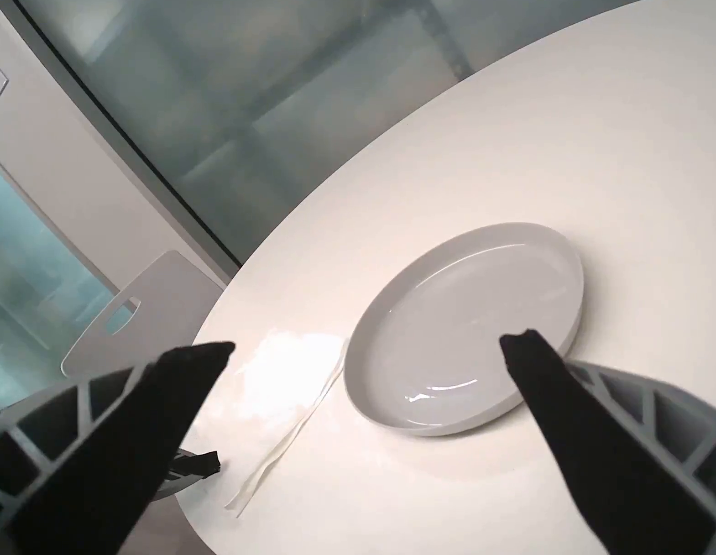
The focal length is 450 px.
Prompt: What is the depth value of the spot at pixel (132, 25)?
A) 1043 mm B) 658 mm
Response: A)

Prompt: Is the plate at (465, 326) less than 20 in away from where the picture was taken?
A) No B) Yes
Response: B)

